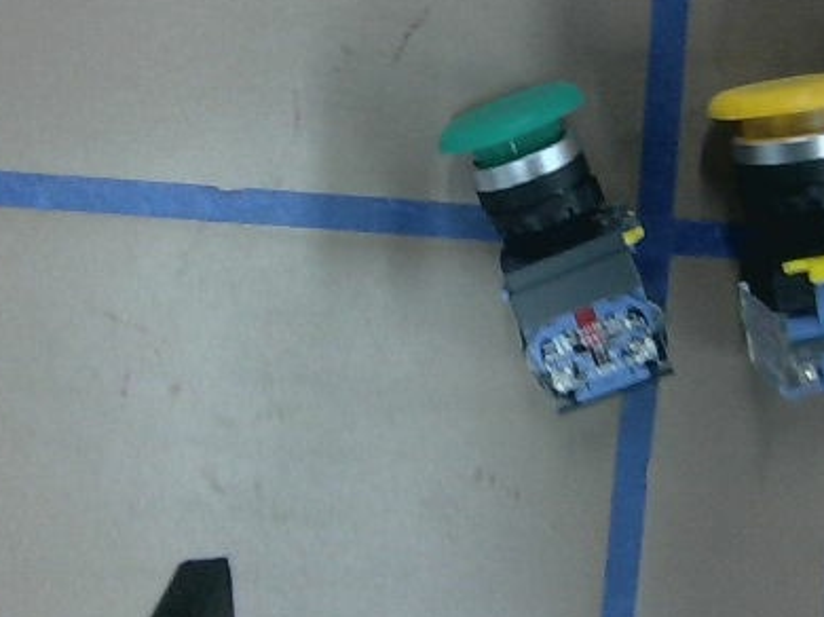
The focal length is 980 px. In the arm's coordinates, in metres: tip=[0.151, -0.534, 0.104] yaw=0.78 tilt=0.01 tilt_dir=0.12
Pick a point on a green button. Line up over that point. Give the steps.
Green button: pixel (560, 246)
Going straight down, the gripper lands at: (490, 376)
Offset right in the picture ≈ 0.017 m
Offset up in the picture ≈ 0.042 m
Picture right, in the arm's axes = (cos(yaw), sin(yaw)) = (cos(0.78), sin(0.78)) = (0.711, 0.703)
Picture up, in the arm's axes = (-sin(yaw), cos(yaw)) = (-0.703, 0.711)
Move = offset right × picture right + offset up × picture up = 0.017 × (0.711, 0.703) + 0.042 × (-0.703, 0.711) = (-0.017, 0.042) m
New position = tip + move = (0.151, -0.534) + (-0.017, 0.042) = (0.134, -0.492) m
Length of the move = √((-0.017)² + 0.042²) = 0.045 m
Lined up before moving (within 0.02 m)? 0.045 ≥ 0.02, so no
